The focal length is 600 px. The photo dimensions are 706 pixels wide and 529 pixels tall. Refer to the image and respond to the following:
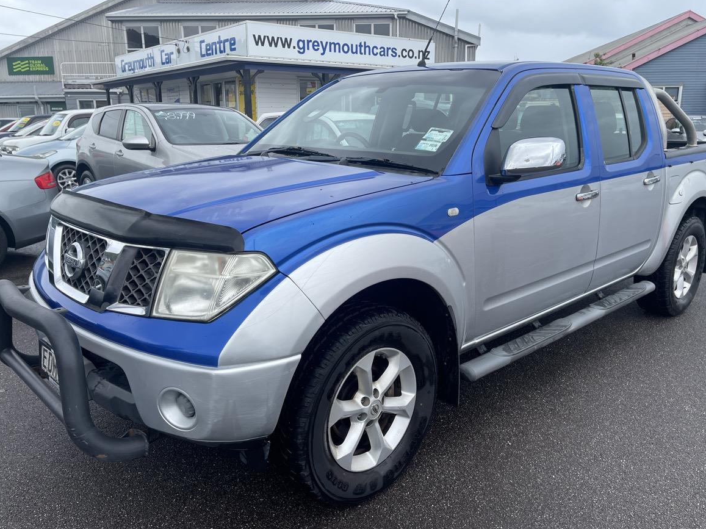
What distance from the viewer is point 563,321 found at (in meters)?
3.54

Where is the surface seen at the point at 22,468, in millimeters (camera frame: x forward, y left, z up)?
(2777, 1509, -933)

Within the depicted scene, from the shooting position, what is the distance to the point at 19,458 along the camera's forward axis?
9.39 feet

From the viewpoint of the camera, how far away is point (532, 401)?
11.1 feet

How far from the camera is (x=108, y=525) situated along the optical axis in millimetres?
2393

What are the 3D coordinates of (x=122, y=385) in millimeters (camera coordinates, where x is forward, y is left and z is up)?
(2173, 826, -434)

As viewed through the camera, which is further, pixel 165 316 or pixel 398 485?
pixel 398 485

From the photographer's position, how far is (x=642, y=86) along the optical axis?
4131mm

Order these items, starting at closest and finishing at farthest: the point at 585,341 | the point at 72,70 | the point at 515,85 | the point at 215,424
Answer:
the point at 215,424, the point at 515,85, the point at 585,341, the point at 72,70

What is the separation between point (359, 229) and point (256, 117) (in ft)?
63.0

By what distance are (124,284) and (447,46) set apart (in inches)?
1167

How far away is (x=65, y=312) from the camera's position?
232 cm

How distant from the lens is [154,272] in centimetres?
209

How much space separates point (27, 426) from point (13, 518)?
32.3 inches

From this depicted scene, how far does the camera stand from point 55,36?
3924cm

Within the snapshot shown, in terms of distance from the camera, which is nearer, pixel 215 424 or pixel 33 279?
pixel 215 424

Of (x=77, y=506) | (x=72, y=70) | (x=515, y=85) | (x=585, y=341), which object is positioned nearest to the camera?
(x=77, y=506)

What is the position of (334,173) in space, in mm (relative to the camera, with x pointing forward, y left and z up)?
(2682, 84, 409)

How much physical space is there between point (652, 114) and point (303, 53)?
55.9 feet

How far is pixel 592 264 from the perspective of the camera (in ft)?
11.6

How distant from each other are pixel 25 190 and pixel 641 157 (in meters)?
5.66

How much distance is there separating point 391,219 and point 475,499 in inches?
49.2
